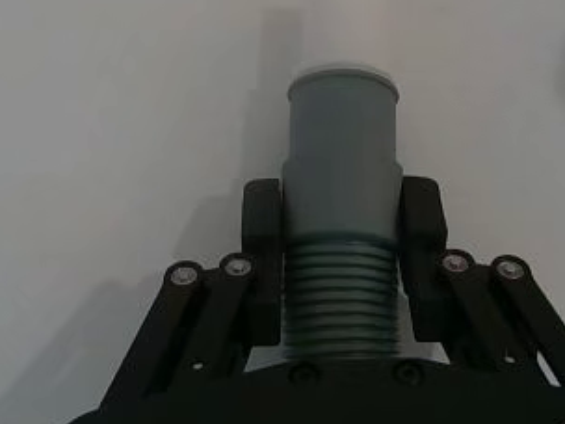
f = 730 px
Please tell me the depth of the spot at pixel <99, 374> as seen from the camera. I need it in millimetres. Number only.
193

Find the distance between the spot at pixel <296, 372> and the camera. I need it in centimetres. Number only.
12

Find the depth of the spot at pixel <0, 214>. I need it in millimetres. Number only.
207

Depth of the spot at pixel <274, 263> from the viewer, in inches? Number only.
6

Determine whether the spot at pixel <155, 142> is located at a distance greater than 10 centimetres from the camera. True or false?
True.

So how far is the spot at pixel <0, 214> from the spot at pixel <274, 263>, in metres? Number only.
0.09

